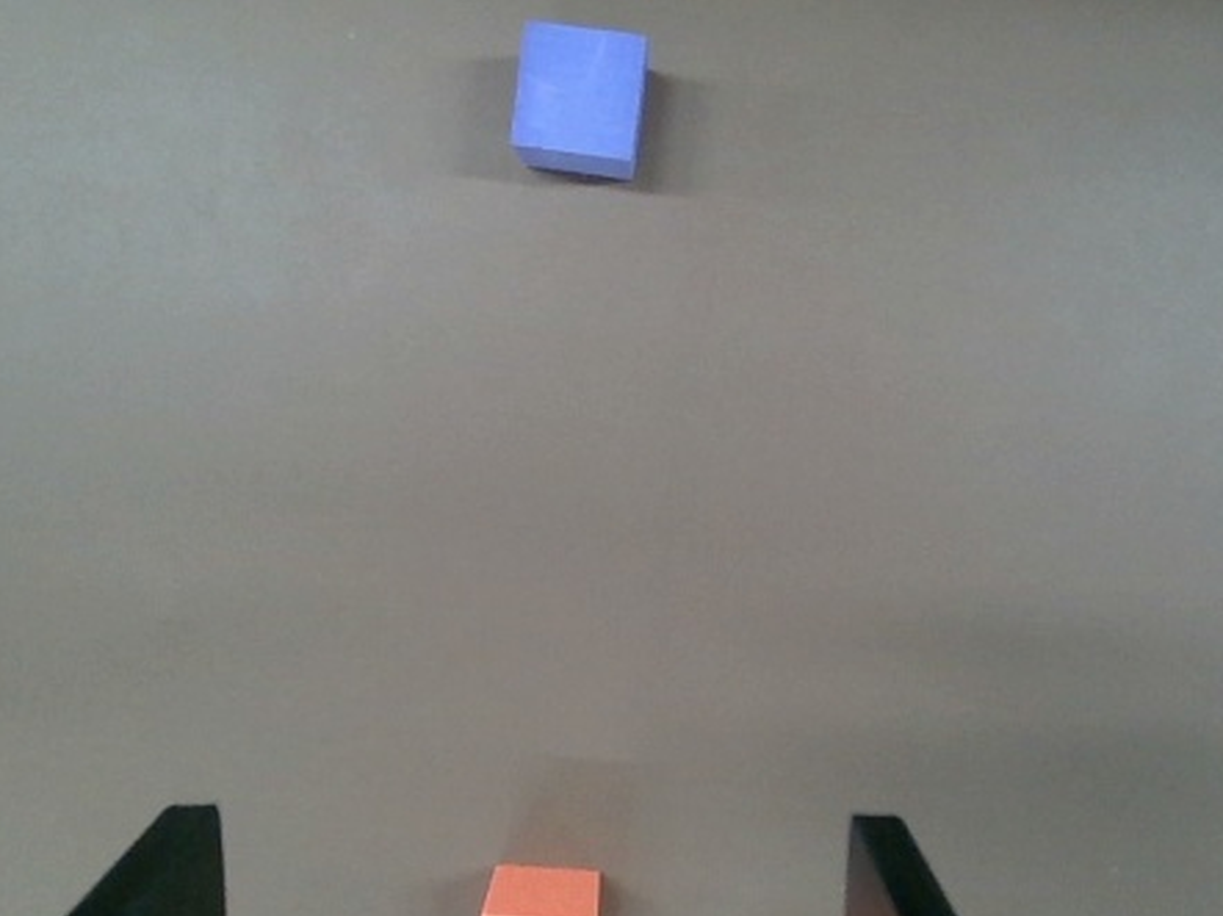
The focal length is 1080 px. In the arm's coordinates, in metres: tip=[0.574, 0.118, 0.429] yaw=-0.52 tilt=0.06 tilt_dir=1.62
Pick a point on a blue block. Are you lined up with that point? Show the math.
Blue block: at (582, 78)
Going straight down, the gripper lands at: (615, 503)
Error right in the picture ≈ -0.012 m
Error up in the picture ≈ 0.213 m
Picture right, in the arm's axes = (cos(yaw), sin(yaw)) = (cos(-0.52), sin(-0.52)) = (0.868, -0.497)
Picture up, in the arm's axes = (-sin(yaw), cos(yaw)) = (0.497, 0.868)
Move = error right × picture right + error up × picture up = -0.012 × (0.868, -0.497) + 0.213 × (0.497, 0.868) = (0.095, 0.191) m
Goal = tip + move = (0.574, 0.118) + (0.095, 0.191) = (0.669, 0.309) m
Distance to move = √(0.095² + 0.191²) = 0.213 m
Lined up (within 0.02 m)? 0.213 ≥ 0.02, so no
